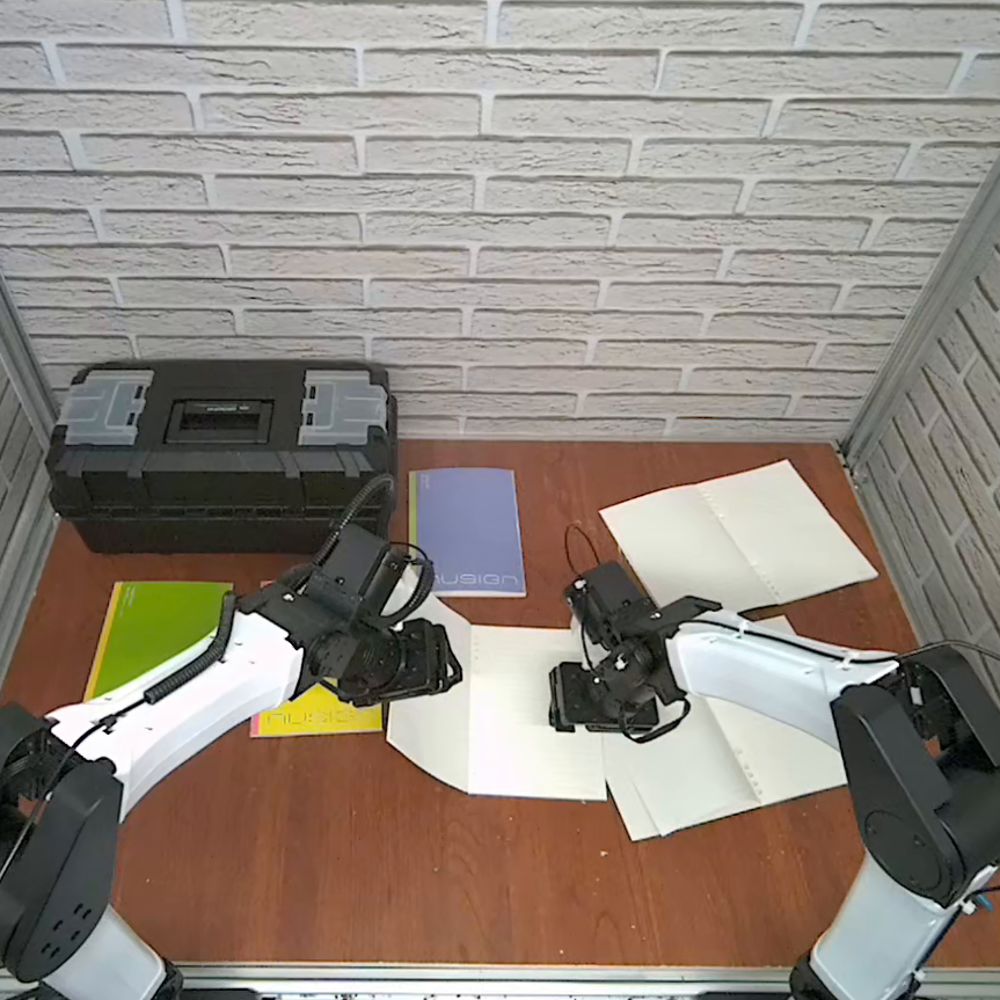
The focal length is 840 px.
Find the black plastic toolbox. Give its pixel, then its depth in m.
(158, 455), 0.972 m
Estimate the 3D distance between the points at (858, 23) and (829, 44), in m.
0.03
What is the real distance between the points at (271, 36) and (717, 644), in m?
0.72
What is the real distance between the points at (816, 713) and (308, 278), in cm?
78.5
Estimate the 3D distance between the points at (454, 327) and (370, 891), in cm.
70.5
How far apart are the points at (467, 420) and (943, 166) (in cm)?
65.2
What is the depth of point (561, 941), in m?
0.81
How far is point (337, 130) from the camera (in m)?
0.92
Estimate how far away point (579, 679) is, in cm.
86.8
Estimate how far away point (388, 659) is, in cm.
74.9
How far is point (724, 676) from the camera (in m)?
0.64
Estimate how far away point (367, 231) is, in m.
1.02
